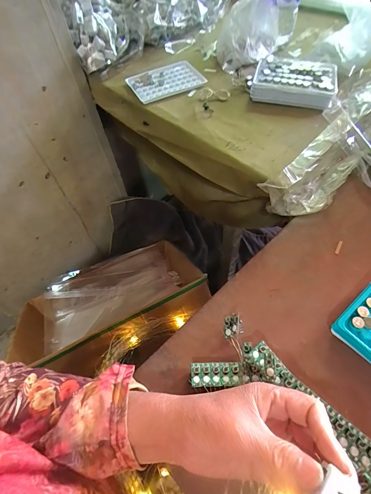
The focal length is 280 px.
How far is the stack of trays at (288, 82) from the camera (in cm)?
47.4
